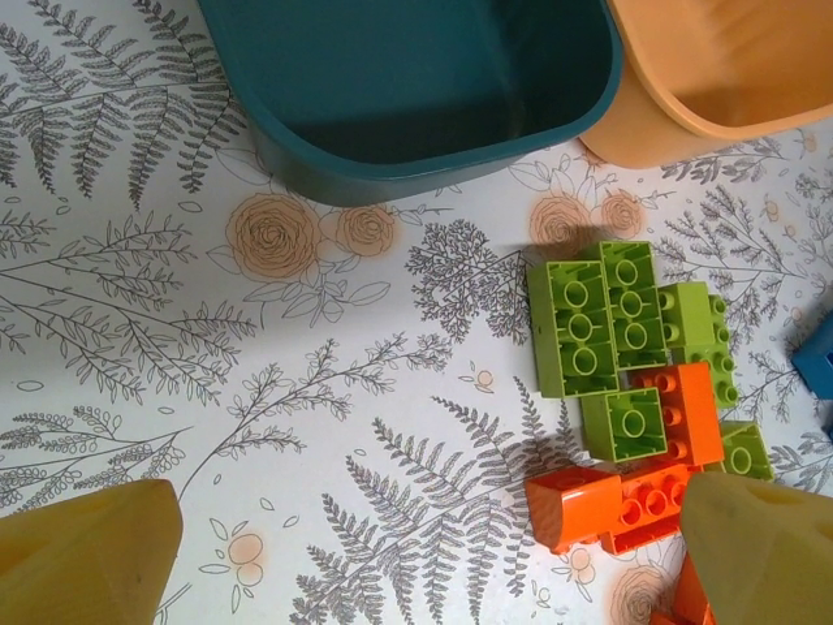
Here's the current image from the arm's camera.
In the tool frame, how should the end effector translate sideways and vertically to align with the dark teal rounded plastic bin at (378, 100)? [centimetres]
left by 2.3 centimetres / up by 5.8 centimetres
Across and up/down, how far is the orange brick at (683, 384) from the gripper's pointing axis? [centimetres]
right by 12.3 centimetres / down by 6.4 centimetres
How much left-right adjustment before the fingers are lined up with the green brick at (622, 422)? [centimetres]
right by 9.3 centimetres
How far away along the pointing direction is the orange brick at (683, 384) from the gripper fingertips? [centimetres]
about 13.3 centimetres
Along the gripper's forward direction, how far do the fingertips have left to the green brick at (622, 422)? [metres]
about 0.123 metres
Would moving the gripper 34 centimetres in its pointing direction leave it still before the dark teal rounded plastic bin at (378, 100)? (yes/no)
no
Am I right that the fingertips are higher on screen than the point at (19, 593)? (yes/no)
yes
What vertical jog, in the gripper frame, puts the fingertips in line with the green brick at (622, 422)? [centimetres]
down by 7.9 centimetres
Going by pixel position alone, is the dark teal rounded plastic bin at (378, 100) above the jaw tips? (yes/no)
yes
